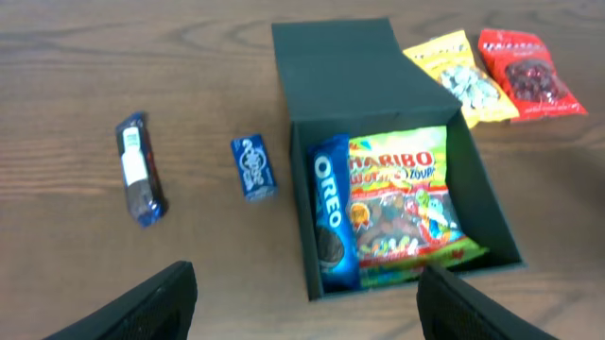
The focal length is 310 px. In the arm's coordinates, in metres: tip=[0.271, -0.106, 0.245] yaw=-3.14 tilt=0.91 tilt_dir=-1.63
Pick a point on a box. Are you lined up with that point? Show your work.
Box: at (492, 204)
Where the gripper would land, going straight down: (282, 306)
Offset right in the image: about 0.211 m
Offset up in the image: about 0.097 m
Image right, in the arm's axes = (cos(yaw), sin(yaw)) = (cos(-3.14), sin(-3.14)) = (-1.000, -0.002)
Image up, in the arm's axes = (-sin(yaw), cos(yaw)) = (0.002, -1.000)
Move = offset right * image right + offset up * image up = 0.211 * (-1.000, -0.002) + 0.097 * (0.002, -1.000) = (-0.211, -0.097) m
Target = tip + move = (0.271, -0.106) + (-0.211, -0.097) = (0.060, -0.203) m
Length of the move = sqrt((-0.211)^2 + (-0.097)^2) = 0.232 m
Lined up (within 0.02 m)? 0.232 >= 0.02, so no
